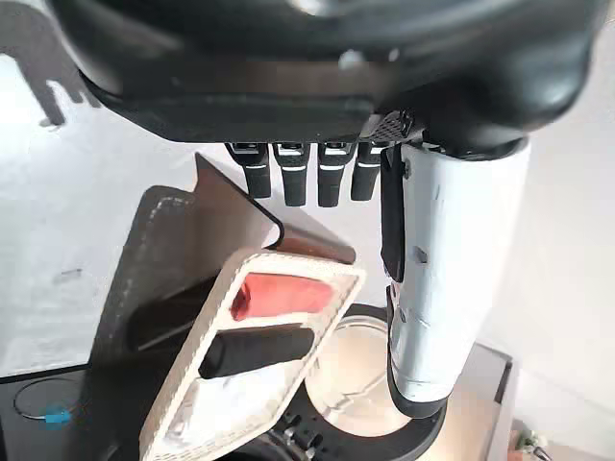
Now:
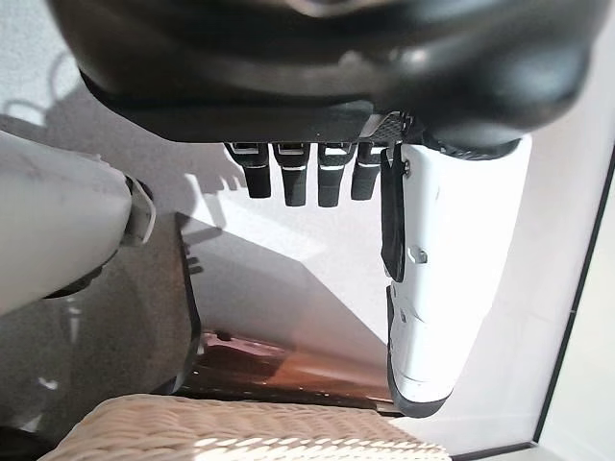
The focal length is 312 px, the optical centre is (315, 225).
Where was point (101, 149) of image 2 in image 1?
hidden
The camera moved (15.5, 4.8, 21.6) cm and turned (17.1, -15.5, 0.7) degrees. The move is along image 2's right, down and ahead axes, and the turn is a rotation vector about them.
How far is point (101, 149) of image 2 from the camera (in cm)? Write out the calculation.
In image 1: hidden, so can't triangulate
Depth ≈ 40.8 cm
